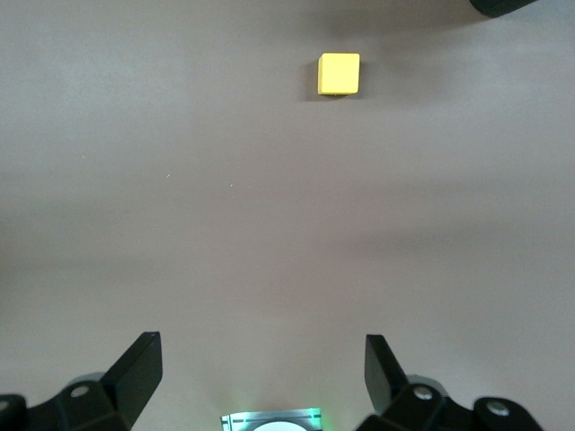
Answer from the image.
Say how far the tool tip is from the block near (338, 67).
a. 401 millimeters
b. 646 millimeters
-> a
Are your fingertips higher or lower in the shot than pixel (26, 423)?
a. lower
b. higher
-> b
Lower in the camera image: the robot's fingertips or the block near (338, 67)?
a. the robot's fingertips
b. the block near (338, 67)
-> a
